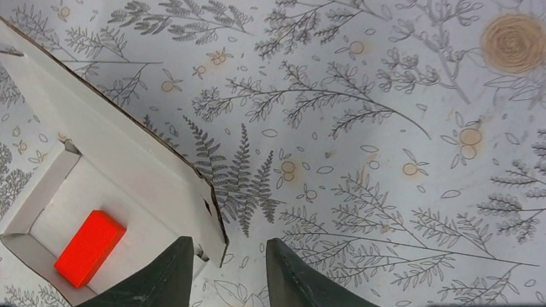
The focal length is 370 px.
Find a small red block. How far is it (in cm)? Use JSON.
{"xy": [99, 235], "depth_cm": 25.1}
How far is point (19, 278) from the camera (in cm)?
27.7
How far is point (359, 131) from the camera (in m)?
0.243
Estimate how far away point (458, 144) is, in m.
0.233
